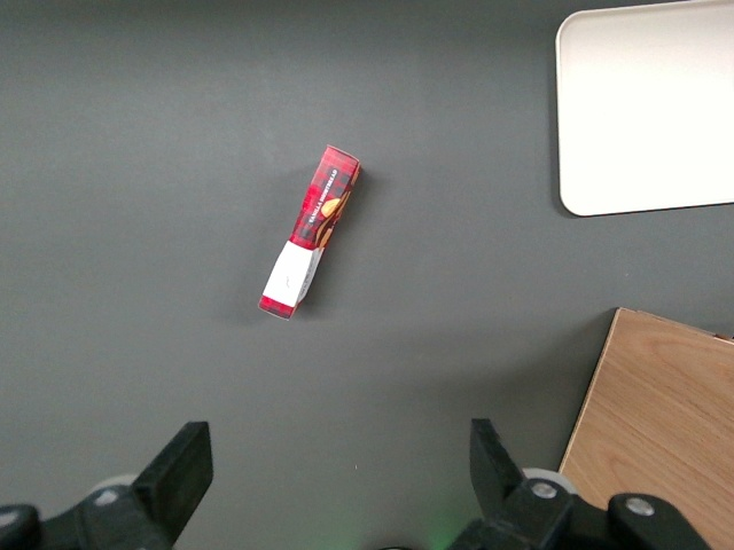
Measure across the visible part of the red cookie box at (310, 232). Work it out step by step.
True size ≈ 20.9 cm
Endpoints: (275, 314), (346, 153)
Size in the image = √((346 − 275)² + (314 − 153)²) = 176 px
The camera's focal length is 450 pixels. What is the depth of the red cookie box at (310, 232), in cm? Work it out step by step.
Distance = focal length × true size ÷ size in the image = 450 × 20.9 ÷ 176 = 53.4 cm
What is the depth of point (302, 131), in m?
0.602
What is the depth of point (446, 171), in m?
0.613
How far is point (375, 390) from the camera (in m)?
0.659
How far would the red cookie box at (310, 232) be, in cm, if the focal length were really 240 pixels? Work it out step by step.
Distance = focal length × true size ÷ size in the image = 240 × 20.9 ÷ 176 = 28.5 cm
